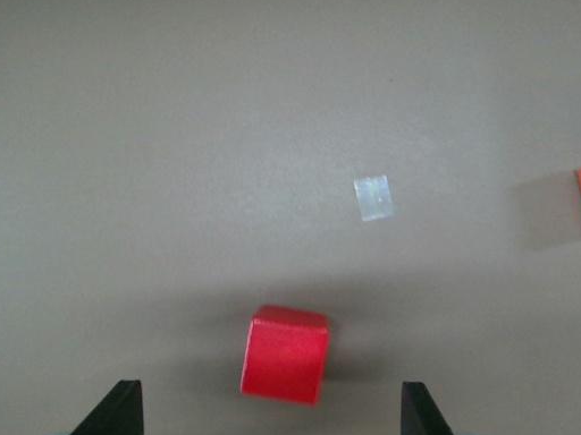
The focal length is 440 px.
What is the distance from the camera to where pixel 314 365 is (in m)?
0.270

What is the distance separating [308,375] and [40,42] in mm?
311

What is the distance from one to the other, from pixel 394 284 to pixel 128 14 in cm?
28.2

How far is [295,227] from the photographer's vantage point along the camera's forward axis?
322 mm

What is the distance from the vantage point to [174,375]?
0.323 m

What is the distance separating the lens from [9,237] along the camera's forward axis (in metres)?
0.332

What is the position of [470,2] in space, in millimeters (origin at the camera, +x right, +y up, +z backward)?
(132, 158, -320)

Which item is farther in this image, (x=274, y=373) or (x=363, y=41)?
(x=363, y=41)

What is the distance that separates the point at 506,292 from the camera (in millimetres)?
312

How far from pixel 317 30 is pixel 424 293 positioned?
20.9 cm

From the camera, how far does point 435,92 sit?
1.048 ft

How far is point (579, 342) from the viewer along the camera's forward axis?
309mm

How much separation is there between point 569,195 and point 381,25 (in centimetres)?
18.4

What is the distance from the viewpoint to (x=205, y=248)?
325mm

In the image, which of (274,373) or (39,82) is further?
(39,82)

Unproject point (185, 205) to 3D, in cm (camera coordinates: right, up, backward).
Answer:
(-7.7, 0.9, -32.6)

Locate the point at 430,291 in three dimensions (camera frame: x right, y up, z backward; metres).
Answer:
(0.102, -0.054, -0.315)

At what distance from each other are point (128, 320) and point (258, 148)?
6.25 inches

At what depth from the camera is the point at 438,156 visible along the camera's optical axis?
31.8cm

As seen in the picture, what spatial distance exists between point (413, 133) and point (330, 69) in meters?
0.076
